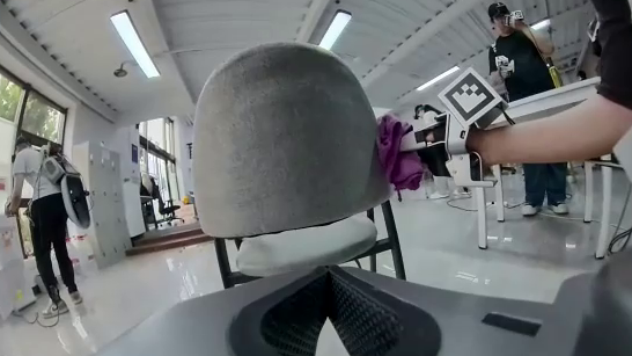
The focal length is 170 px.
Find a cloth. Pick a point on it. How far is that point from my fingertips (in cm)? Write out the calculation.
Where the fingertips would meet: pixel (337, 259), depth ≈ 11.0 cm
Cloth: pixel (403, 168), depth ≈ 30.6 cm
Forward = object depth − fingertip depth = 30.6 − 11.0 = 19.6 cm
Right of the fingertips ≈ 13.5 cm
Down from the fingertips ≈ -7.2 cm
Distance = √(forward² + right² + down²) = √(19.6² + 13.5² + (-7.2)²) = 24.9 cm
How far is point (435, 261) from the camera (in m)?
0.935
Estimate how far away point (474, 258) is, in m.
0.813
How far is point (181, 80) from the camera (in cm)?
226.2
